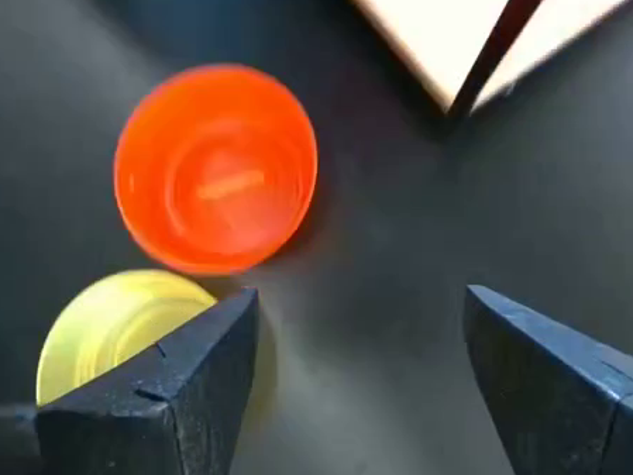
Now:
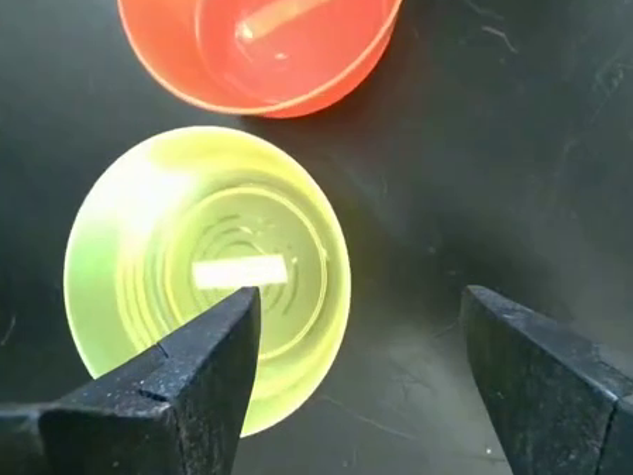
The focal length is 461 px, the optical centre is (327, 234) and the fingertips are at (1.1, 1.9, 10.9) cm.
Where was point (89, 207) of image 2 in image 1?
[65, 319]
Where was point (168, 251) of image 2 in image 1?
[118, 342]
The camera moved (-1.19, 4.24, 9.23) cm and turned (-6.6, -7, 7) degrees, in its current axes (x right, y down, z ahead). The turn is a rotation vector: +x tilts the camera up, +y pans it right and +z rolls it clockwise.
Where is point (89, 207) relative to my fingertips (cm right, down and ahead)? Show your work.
Same point in image 1: (65, 319)
Lens distortion: small
With the camera's turn undone = (65, 319) rotated by (6.6, 7, -7) degrees = (147, 287)
Parallax in y = 287 - 207 = 80 px
Pixels from centre = 287 - 234 = 53 px
Depth = (focal length × move down - pixels from centre × move ahead) / parallax = (461 × 4.24 - 53 × 9.23) / 80 = (1954.64 - 489.19) / 80 = 1465.45 / 80 = 18.3 cm
Right of the camera = (x - centre x) × depth / focal length = (89 - 327) × 18.3 / 461 = -9.4 cm
Down from the camera = (y - centre y) × depth / focal length = (207 - 234) × 18.3 / 461 = -1.1 cm
From the fingertips = (right, down, depth) - fingertips = (-9.4, -1.1, 18.3) - (1.1, 1.9, 10.9) = (-10.5, -3.0, 7.4) cm
Is that point where the fingertips would close? no
